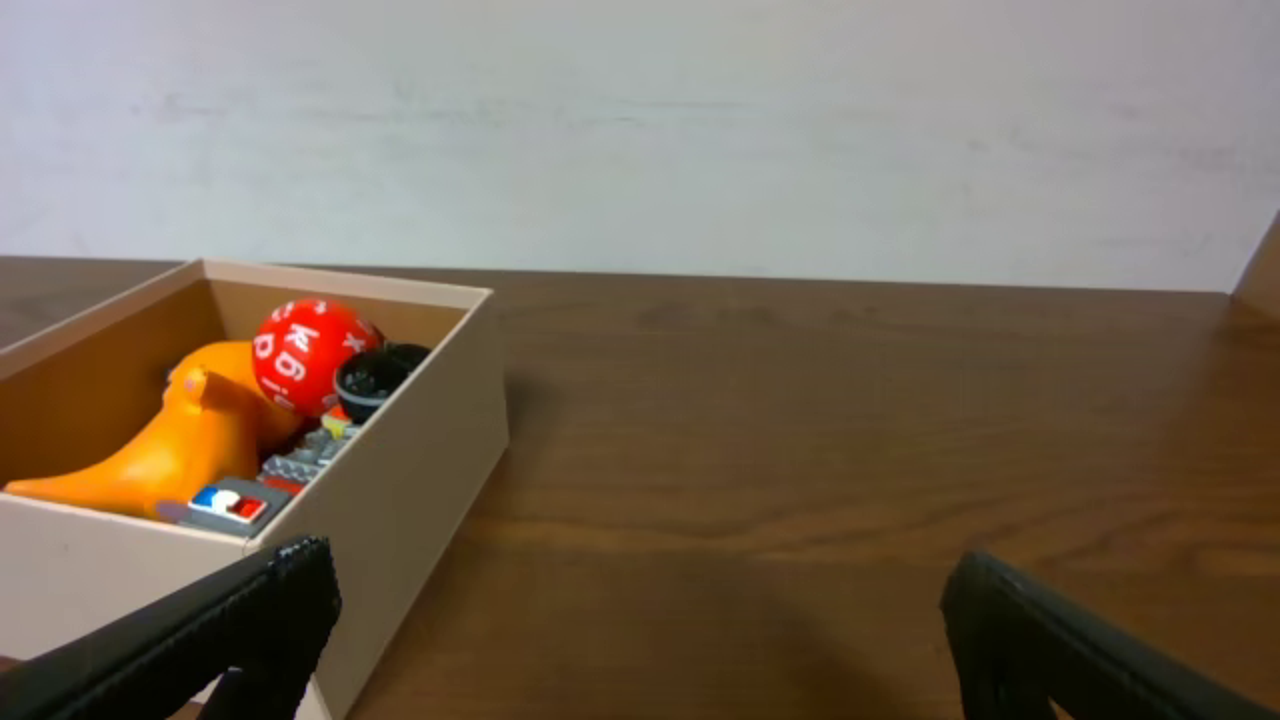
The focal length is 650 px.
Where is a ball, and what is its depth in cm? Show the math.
Pixel: (311, 351)
Opposite edges: (268, 398), (342, 307)
Size in pixels = sqrt((342 - 268)^2 + (398 - 307)^2) = 117 px
Real size ≈ 5.8 cm
Depth = focal length * real size / size in pixels = 650 * 5.8 / 117 = 32.2 cm
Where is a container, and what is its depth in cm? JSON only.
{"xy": [433, 471], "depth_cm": 29.6}
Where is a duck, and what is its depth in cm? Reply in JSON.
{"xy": [171, 433], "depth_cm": 28.4}
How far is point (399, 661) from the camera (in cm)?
26.8
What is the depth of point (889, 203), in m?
0.58
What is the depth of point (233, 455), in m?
0.29
